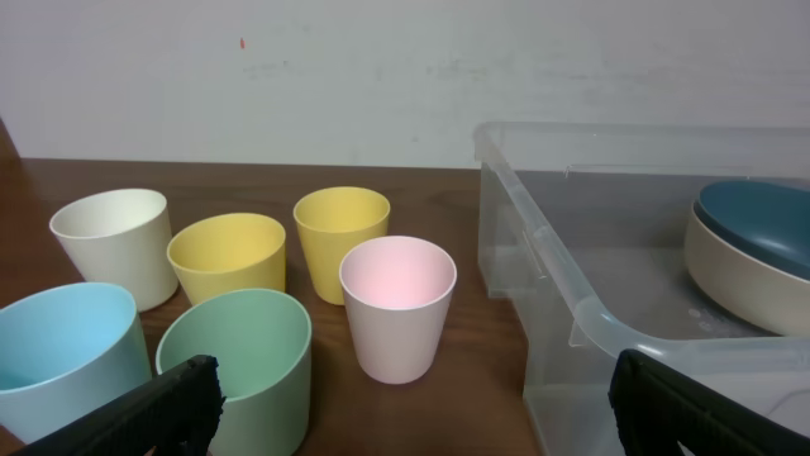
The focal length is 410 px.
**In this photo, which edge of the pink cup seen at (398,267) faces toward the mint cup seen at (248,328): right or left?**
left

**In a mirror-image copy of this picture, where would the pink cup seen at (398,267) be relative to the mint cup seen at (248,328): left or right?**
left

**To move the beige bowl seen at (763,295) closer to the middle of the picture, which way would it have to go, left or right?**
left

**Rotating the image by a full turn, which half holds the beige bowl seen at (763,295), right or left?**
right

